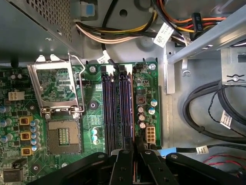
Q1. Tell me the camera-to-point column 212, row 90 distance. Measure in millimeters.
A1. 182 millimeters

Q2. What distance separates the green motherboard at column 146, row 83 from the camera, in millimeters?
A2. 185 millimeters

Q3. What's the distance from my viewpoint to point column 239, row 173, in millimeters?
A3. 183 millimeters

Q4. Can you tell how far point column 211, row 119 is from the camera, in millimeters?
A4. 200 millimeters

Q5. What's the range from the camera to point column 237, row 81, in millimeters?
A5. 141 millimeters

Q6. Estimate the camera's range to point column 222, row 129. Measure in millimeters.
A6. 197 millimeters

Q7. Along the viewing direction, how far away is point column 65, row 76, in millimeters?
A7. 184 millimeters

